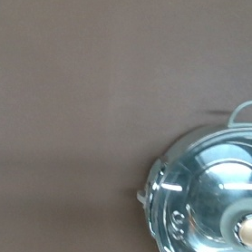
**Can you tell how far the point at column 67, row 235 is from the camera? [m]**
0.606 m

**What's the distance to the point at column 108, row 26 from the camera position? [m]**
0.597 m

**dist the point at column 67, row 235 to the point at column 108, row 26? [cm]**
36.4 cm

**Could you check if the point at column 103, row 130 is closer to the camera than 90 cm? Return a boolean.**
true

